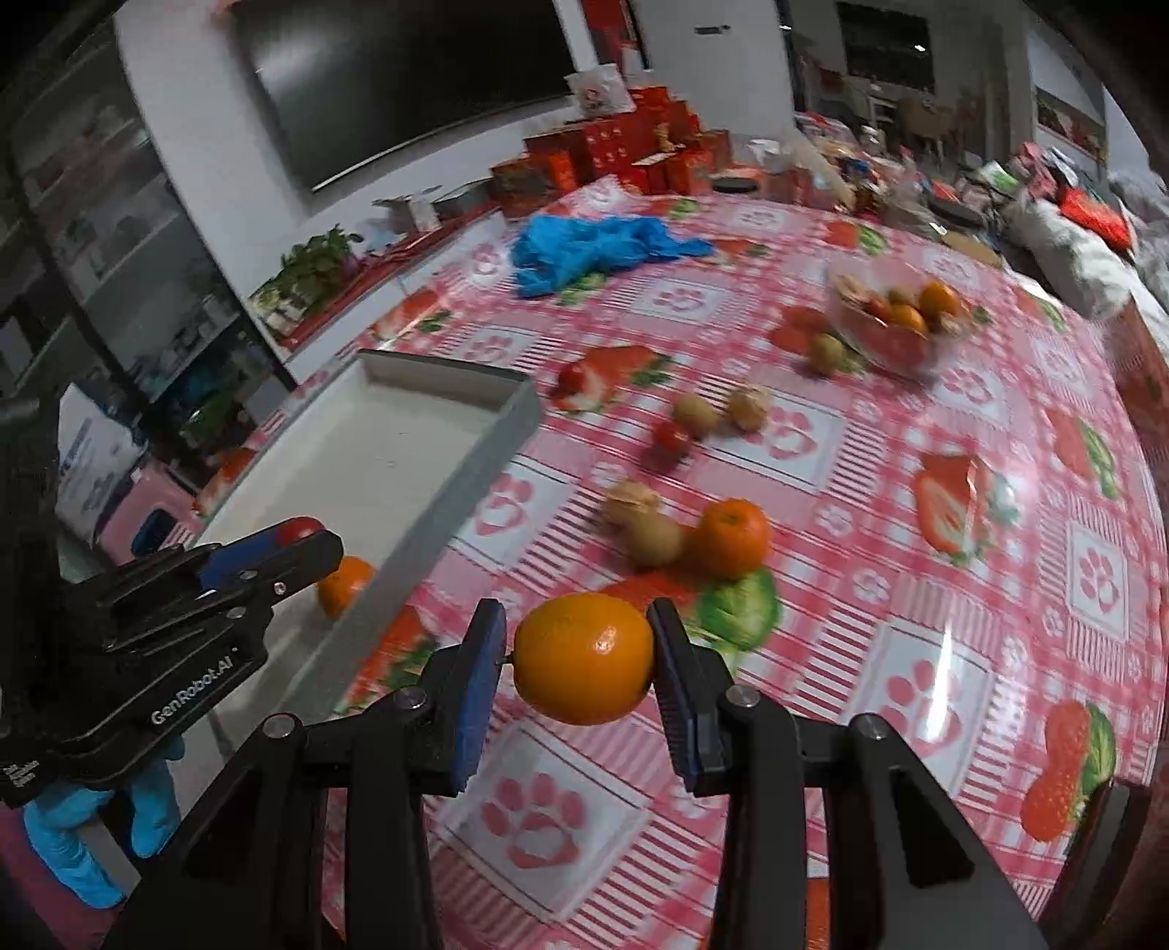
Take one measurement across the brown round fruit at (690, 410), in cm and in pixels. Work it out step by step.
Real size ≈ 2.9 cm
Opposite edges: (676, 397), (713, 430)
Size in the image = √((713 - 676)² + (430 - 397)²) = 50 px
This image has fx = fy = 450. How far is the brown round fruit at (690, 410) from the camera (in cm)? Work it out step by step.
Distance from the camera = focal length × real size / size in the image = 450 × 2.9 / 50 = 26.1 cm
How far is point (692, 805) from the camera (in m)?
0.146
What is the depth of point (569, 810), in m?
0.156
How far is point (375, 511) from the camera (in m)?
0.285
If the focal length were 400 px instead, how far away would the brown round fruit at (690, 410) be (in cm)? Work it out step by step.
Distance from the camera = focal length × real size / size in the image = 400 × 2.9 / 50 = 23.2 cm
